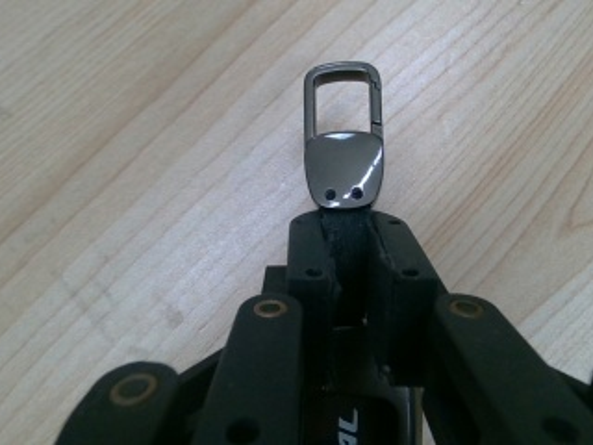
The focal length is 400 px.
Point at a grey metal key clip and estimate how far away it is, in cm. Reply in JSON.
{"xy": [343, 152], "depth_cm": 9.5}
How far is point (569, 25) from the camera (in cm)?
13.9
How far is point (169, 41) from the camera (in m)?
0.141
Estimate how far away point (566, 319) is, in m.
0.130
